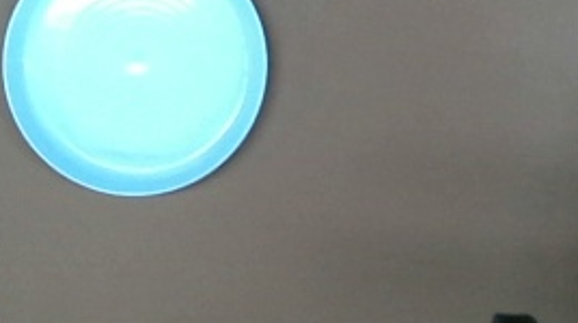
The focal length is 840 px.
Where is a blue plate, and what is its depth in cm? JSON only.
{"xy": [139, 63], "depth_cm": 59.9}
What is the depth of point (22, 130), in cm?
58.5
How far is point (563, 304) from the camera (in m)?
0.61
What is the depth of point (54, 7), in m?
0.59
